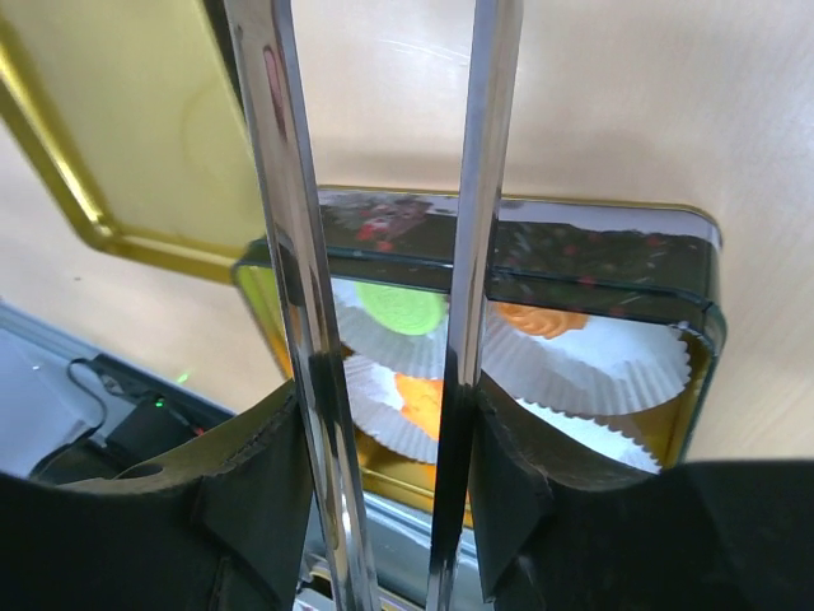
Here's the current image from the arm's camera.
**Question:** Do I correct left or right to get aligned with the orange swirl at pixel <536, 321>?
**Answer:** right

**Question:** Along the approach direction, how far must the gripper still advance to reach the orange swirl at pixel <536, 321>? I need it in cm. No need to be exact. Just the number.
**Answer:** 4

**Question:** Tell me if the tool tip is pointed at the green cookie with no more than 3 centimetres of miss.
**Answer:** no

